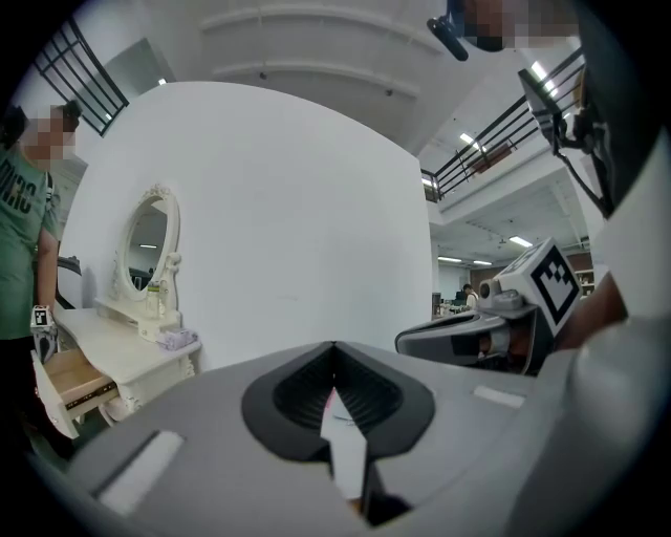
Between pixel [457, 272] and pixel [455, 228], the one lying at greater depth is pixel [457, 272].
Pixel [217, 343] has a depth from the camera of 62.2 cm.
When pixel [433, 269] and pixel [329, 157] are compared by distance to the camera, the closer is pixel [329, 157].
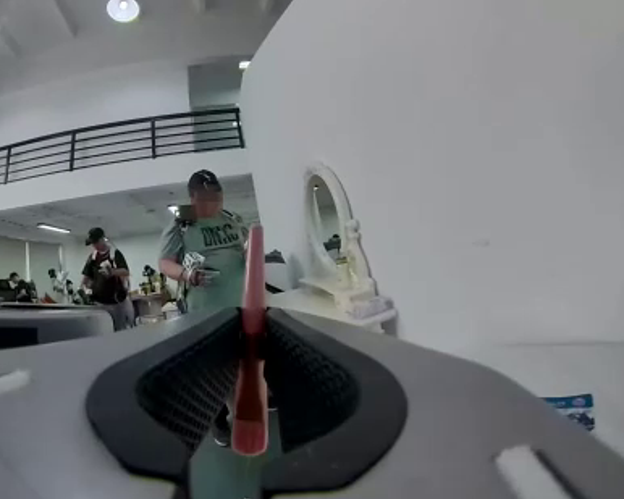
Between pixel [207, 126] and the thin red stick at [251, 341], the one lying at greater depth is pixel [207, 126].
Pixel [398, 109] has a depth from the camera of 81.0 cm.
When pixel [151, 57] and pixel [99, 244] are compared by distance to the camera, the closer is pixel [99, 244].
